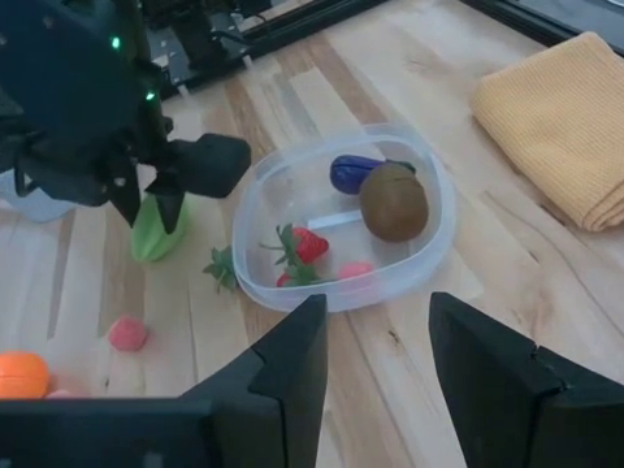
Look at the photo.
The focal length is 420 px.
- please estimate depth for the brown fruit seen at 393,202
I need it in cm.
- 30.8 cm
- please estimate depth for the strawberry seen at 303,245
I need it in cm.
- 34.0 cm
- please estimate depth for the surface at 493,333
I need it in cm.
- 7.7 cm
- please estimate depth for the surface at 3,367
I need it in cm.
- 33.2 cm
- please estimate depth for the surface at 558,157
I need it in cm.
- 32.1 cm
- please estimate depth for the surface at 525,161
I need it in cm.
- 33.9 cm
